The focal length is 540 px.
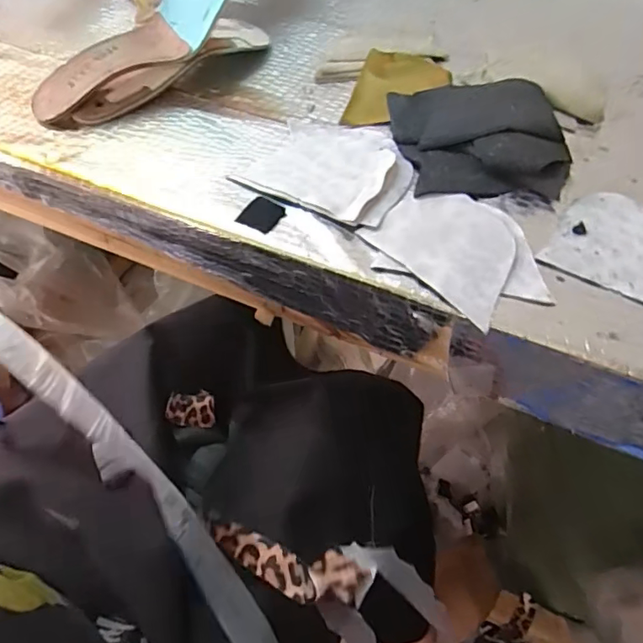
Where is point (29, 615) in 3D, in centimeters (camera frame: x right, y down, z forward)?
(-14.3, 14.4, 26.4)

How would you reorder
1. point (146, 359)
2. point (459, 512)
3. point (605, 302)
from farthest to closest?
point (459, 512) → point (146, 359) → point (605, 302)

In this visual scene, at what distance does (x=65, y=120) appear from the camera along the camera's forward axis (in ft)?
1.60

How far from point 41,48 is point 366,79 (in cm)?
34.2

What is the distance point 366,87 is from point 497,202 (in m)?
0.18

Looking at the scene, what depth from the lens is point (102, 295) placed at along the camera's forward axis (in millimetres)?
1042

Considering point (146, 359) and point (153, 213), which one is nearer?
point (153, 213)

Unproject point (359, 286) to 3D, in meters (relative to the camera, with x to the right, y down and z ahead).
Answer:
(0.027, -0.025, 0.382)

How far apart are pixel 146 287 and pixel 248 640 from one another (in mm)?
889

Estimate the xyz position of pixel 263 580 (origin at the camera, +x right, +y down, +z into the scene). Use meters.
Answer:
(-0.039, 0.174, 0.362)

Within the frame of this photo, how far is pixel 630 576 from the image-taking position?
22.51 inches

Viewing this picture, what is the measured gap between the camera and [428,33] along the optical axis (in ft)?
1.89

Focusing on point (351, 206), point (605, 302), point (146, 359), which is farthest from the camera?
point (146, 359)

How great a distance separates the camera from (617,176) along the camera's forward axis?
1.406ft

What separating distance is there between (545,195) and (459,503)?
0.74 m

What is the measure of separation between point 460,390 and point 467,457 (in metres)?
0.71

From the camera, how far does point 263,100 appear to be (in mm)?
507

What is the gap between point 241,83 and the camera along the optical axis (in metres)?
0.52

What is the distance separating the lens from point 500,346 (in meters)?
0.36

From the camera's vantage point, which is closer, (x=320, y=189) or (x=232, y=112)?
(x=320, y=189)

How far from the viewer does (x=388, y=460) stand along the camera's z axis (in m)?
0.48

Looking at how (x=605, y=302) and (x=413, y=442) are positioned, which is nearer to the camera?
(x=605, y=302)

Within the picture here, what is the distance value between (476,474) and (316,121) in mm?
785
